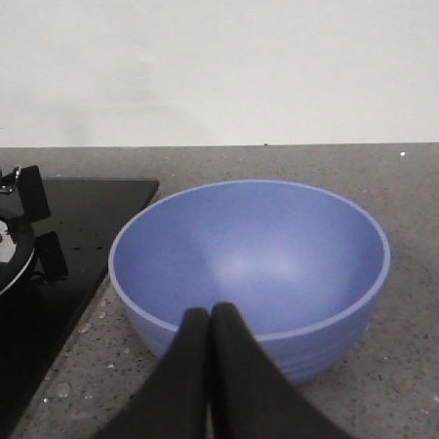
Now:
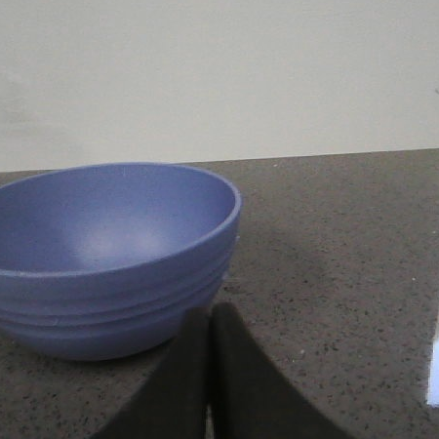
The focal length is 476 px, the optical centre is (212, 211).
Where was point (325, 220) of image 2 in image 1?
out of view
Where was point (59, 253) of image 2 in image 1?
[195, 263]
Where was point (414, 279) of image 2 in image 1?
out of view
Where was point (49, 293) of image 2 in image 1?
hidden
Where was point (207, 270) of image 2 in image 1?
[354, 331]
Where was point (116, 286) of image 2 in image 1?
[272, 350]
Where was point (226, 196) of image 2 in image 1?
[370, 236]
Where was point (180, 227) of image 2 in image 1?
[313, 251]
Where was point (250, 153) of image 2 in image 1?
[373, 136]
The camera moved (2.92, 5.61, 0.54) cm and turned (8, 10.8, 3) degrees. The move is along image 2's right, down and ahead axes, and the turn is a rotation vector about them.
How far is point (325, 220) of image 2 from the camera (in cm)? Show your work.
Match in image 1: out of view, so can't triangulate
Estimated depth ≈ 39.3 cm
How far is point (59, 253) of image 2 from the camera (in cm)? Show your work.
Match in image 1: (195, 263)
Lens distortion: small
Corrected for the turn = (195, 263) rotated by (-8, -10.8, -3) degrees = (106, 337)
Shift in y = 337 - 253 = 84 px
Pixels from centre = 337 - 211 = 126 px
Depth = (focal length · move down - pixels from centre · move ahead) / shift = (476 · 5.61 - 126 · 0.54) / 84 = (2670.36 - 68.04) / 84 = 2602.32 / 84 = 31.0 cm
